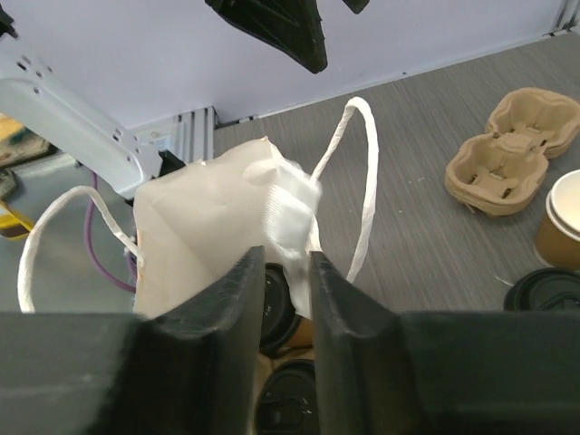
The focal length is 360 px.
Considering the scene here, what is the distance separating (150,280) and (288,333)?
0.477ft

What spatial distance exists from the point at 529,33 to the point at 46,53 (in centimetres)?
91.8

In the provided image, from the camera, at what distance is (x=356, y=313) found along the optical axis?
82mm

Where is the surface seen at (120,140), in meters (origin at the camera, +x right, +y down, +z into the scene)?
(-0.196, -0.088, 0.406)

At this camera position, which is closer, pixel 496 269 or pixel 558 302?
pixel 558 302

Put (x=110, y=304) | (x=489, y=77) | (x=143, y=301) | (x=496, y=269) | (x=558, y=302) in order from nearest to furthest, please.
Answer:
1. (x=143, y=301)
2. (x=558, y=302)
3. (x=496, y=269)
4. (x=110, y=304)
5. (x=489, y=77)

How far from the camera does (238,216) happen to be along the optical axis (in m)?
0.322

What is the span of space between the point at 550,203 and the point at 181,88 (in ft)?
2.122

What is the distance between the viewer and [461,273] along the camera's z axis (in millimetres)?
448

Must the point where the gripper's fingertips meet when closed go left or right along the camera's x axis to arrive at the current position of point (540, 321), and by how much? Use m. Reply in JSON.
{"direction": "right", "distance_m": 0.027}

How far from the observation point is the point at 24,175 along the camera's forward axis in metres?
0.774

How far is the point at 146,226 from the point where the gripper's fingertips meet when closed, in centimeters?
15.5

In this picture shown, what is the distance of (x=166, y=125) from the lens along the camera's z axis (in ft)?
2.466

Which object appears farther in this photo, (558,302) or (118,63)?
(118,63)

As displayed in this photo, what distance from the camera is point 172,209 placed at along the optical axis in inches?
11.32

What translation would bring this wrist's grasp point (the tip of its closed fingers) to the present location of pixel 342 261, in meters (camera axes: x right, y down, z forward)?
(0.073, 0.044, 0.344)

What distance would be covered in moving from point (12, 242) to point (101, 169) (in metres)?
0.407

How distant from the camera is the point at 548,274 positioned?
378 millimetres

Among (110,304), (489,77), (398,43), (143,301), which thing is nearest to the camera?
(143,301)

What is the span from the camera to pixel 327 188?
1.871ft

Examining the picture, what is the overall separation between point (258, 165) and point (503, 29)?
686 millimetres

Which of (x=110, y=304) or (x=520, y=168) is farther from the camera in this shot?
(x=110, y=304)

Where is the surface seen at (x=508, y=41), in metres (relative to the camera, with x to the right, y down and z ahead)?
(0.440, -0.356, 0.710)

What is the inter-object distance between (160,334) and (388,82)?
719 millimetres

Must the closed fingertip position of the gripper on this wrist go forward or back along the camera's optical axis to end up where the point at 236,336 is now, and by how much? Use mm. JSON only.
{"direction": "back", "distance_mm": 68}

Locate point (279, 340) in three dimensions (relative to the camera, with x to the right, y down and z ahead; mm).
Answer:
(-11, 115, 330)

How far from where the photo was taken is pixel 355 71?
72.8 cm
